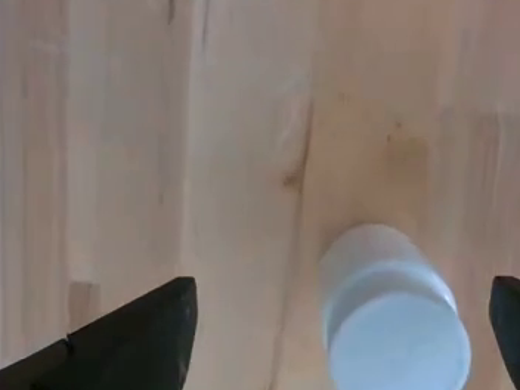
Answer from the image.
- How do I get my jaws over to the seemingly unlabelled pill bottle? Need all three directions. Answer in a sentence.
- My fingers reach the seemingly unlabelled pill bottle once I move 9mm right, 8mm down and 6mm forward.
